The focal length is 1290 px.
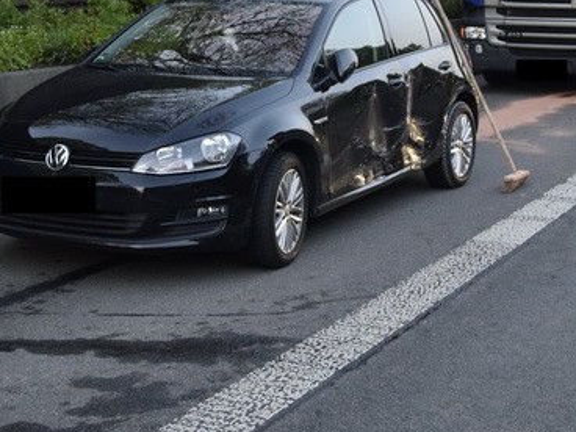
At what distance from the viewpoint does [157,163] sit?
255 inches

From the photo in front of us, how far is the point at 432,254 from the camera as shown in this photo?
23.7 feet

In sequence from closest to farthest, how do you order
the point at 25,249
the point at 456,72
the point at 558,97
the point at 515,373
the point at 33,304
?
the point at 515,373
the point at 33,304
the point at 25,249
the point at 456,72
the point at 558,97

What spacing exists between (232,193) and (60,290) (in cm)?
100

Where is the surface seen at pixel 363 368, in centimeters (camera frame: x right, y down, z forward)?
(30, 61, 521)

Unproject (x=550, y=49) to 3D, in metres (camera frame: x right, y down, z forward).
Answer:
(3.06, -1.94, 14.91)

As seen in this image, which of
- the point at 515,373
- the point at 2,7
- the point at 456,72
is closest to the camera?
the point at 515,373

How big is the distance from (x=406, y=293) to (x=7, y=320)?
6.25 ft

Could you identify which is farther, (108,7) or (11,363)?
(108,7)

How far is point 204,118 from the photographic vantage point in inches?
263

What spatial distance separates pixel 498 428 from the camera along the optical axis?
4574 millimetres

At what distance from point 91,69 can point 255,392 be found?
3.33 meters

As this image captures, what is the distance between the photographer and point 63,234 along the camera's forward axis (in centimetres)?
664

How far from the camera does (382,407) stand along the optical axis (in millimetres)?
4771

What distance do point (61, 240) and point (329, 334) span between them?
1.69m

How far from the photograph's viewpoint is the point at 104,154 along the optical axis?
6.54 m

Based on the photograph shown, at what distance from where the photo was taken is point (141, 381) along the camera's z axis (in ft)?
16.9

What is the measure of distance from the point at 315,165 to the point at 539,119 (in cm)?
633

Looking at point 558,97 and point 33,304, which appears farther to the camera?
point 558,97

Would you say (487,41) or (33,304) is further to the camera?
(487,41)

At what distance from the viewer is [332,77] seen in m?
7.53

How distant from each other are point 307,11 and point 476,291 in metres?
2.39

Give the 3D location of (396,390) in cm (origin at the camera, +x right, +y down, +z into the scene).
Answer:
(41, 66, 495)
